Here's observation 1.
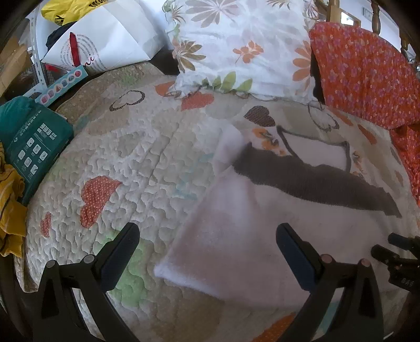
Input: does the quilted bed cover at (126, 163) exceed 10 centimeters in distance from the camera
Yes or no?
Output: yes
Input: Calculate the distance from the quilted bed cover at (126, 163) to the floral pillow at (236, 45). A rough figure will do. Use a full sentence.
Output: Measured point to point, the quilted bed cover at (126, 163) and the floral pillow at (236, 45) are 39 centimeters apart.
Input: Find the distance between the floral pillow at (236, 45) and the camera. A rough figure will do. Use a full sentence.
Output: The floral pillow at (236, 45) lies at roughly 31 centimeters from the camera.
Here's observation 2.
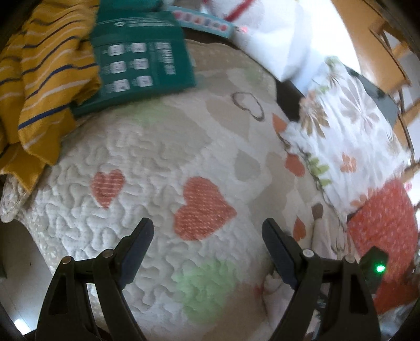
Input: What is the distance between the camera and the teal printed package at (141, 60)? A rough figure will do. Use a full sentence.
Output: The depth of the teal printed package at (141, 60) is 19 centimeters.
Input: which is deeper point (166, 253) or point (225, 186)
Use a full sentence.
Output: Of point (166, 253) and point (225, 186), the camera is farther from point (225, 186).
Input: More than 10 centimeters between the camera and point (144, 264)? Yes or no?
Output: yes
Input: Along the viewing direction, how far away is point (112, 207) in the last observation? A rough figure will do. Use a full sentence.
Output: Point (112, 207) in the last observation is at a depth of 16 centimeters.
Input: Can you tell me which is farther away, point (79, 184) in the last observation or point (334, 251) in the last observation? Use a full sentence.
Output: In terms of distance to the camera, between point (79, 184) in the last observation and point (334, 251) in the last observation the larger belongs to point (334, 251) in the last observation.
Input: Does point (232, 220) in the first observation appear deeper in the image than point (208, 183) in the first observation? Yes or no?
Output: no
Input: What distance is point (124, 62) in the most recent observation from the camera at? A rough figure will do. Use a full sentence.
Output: Point (124, 62) in the most recent observation appears at a camera distance of 18 centimeters.
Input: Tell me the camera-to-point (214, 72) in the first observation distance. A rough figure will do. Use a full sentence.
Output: Point (214, 72) in the first observation sits 37 centimeters from the camera.
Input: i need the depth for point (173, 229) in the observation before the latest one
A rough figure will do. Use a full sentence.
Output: The estimated depth of point (173, 229) in the observation before the latest one from the camera is 19 centimeters.
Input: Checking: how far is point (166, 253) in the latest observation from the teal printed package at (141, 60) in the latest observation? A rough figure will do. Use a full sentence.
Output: The distance from point (166, 253) in the latest observation to the teal printed package at (141, 60) in the latest observation is 28 centimeters.
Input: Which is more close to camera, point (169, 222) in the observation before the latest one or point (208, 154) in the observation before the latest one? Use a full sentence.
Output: Of point (169, 222) in the observation before the latest one and point (208, 154) in the observation before the latest one, the shallower in depth is point (169, 222) in the observation before the latest one.
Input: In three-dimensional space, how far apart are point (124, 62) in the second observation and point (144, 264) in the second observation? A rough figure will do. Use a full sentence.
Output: The vector from point (124, 62) in the second observation to point (144, 264) in the second observation has a length of 28 centimeters.
